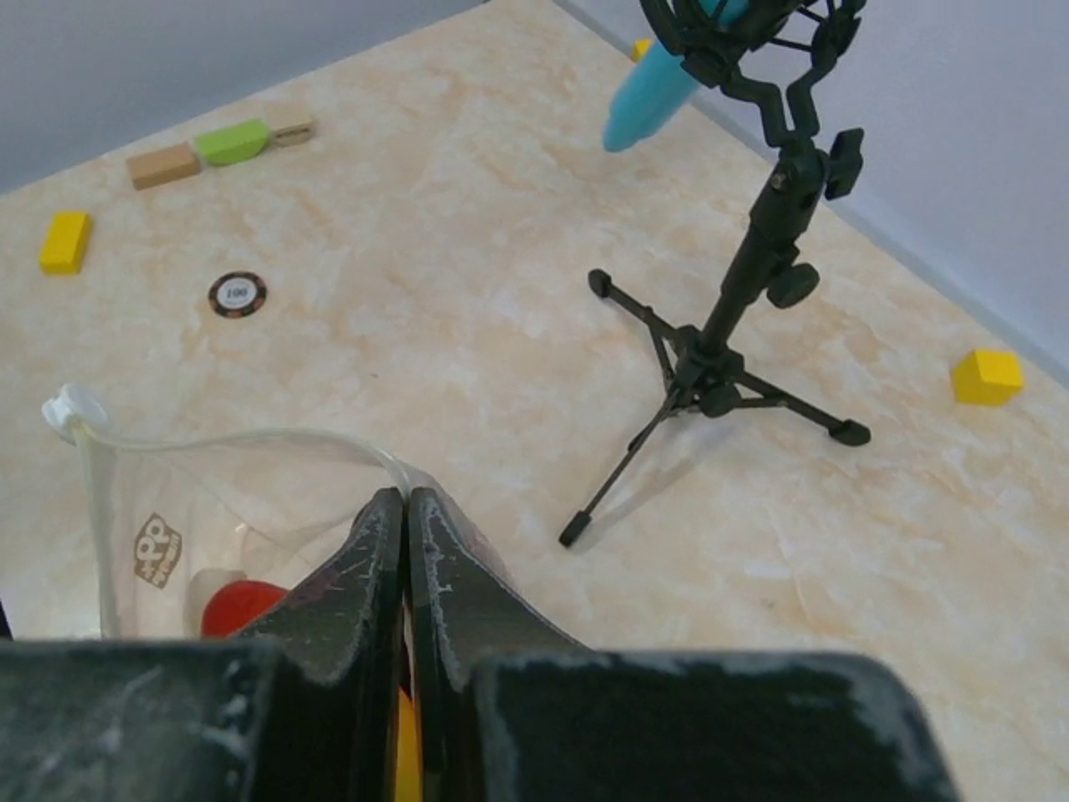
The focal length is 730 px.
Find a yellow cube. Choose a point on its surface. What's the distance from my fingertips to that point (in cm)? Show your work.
Where the fingertips would meet: pixel (408, 506), depth ≈ 14.9 cm
Yellow cube: pixel (986, 376), depth ≈ 43.5 cm
Forward = object depth − fingertip depth = 43.5 − 14.9 = 28.6 cm
Right of the fingertips ≈ 34.4 cm
Down from the fingertips ≈ -3.8 cm
Distance = √(forward² + right² + down²) = √(28.6² + 34.4² + (-3.8)²) = 44.9 cm
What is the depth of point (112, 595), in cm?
38.4
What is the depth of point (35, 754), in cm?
3.0
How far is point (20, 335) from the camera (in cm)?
48.4
